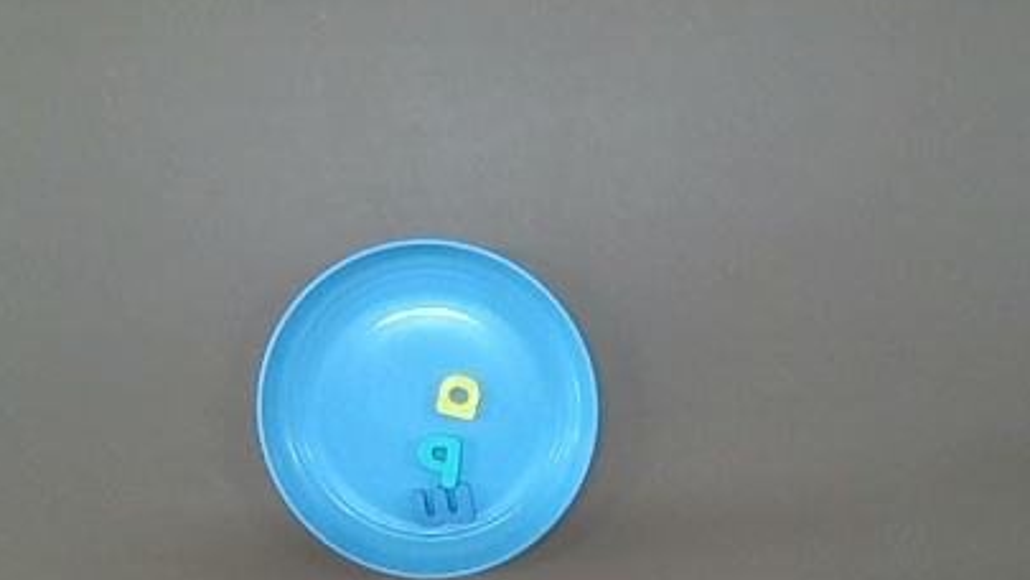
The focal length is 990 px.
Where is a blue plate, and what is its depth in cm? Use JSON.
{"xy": [425, 377], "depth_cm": 58.3}
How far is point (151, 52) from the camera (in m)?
0.567
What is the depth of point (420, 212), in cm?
57.8
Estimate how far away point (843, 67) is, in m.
0.564
